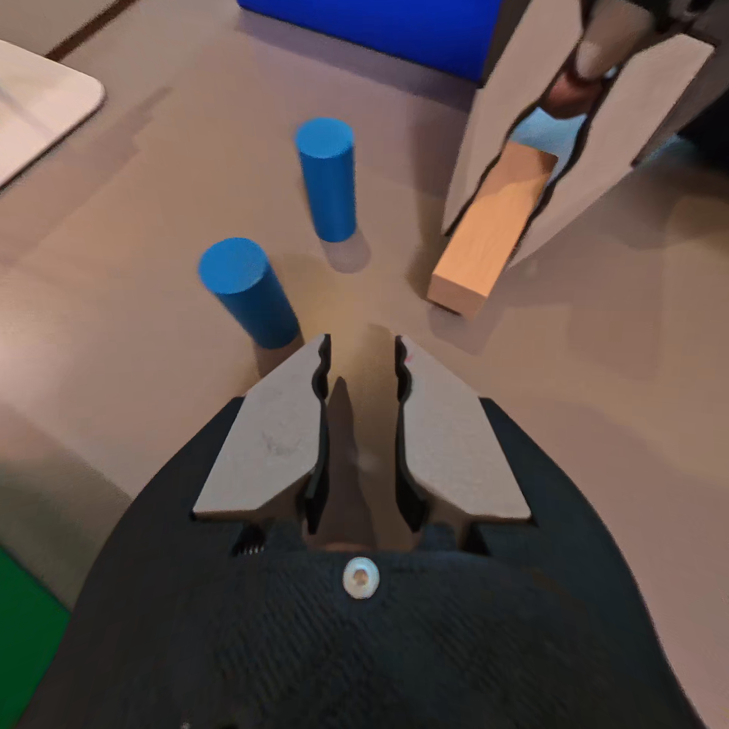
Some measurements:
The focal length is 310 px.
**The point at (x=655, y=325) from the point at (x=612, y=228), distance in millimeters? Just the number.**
74

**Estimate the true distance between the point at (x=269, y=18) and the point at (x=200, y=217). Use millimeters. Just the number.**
243

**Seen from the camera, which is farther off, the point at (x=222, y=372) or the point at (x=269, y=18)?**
point at (x=269, y=18)

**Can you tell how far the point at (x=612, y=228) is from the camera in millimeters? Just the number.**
210

